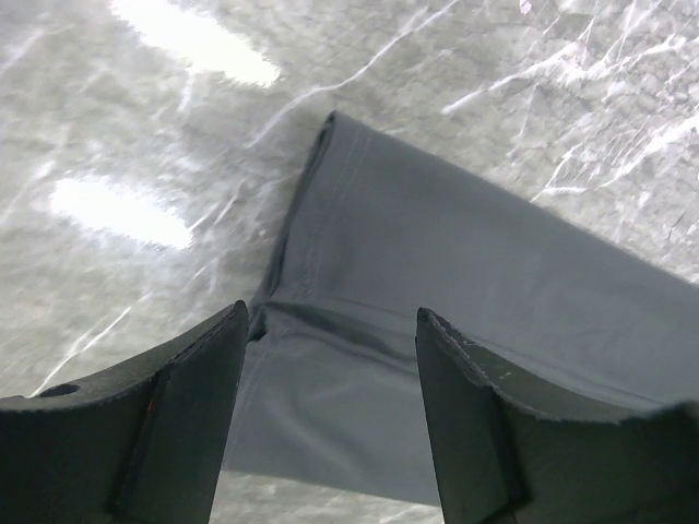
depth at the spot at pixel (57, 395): 7.2 cm
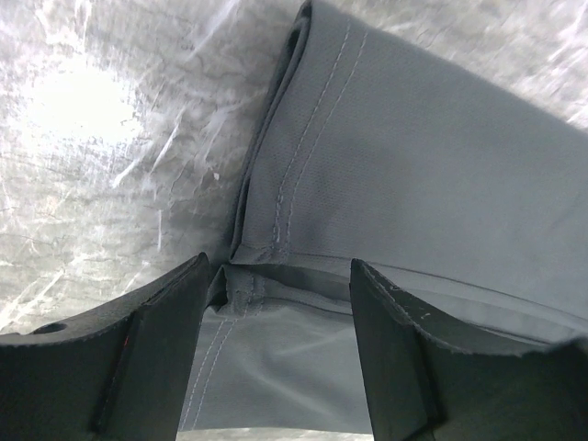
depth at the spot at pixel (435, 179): 16.5 cm
